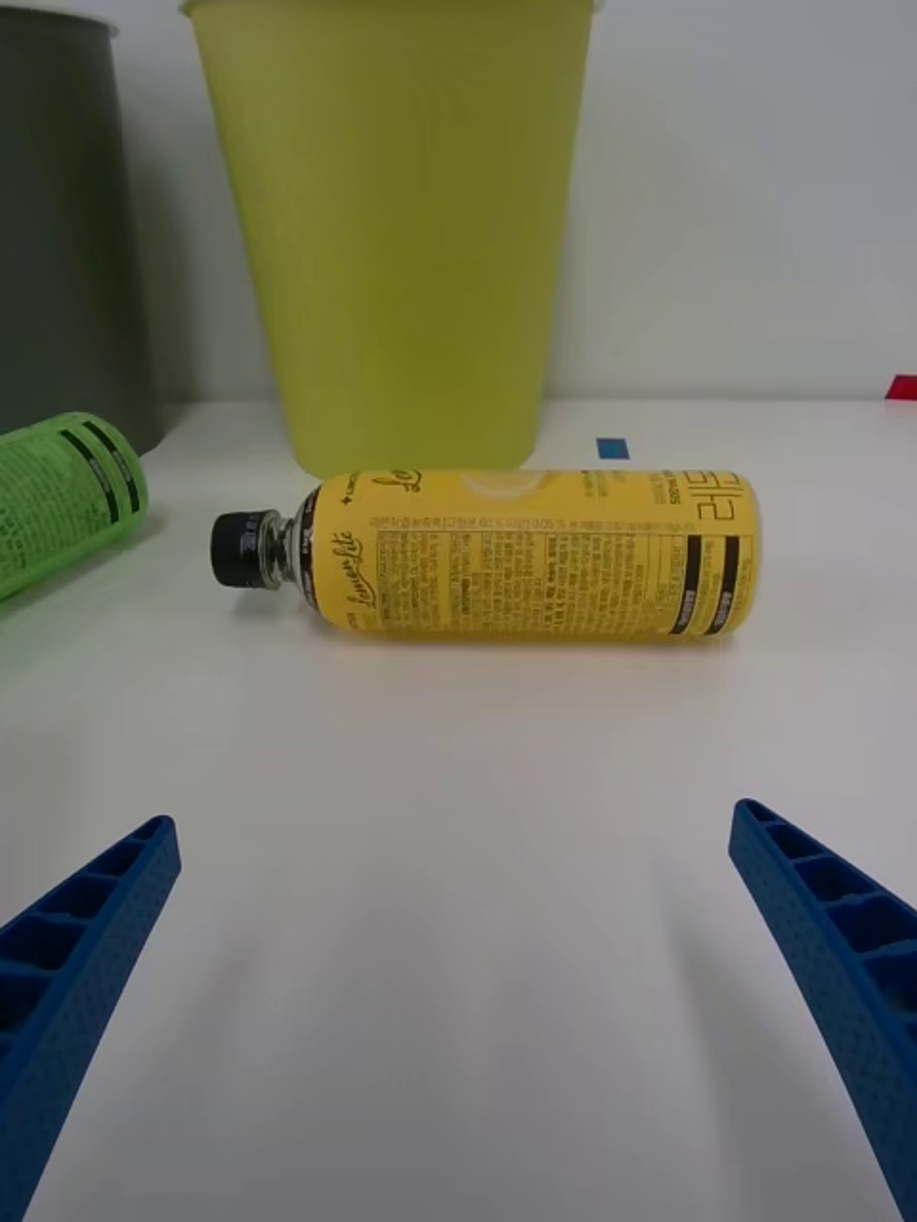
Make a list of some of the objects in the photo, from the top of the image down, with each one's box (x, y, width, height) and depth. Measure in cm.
1. yellow bin: [185, 0, 407, 475], 33.3 cm
2. dark gray bin: [0, 6, 162, 447], 42.3 cm
3. green bottle: [0, 412, 147, 188], 33.4 cm
4. blue square: [596, 437, 34, 23], 48.3 cm
5. yellow bottle: [212, 470, 548, 170], 26.9 cm

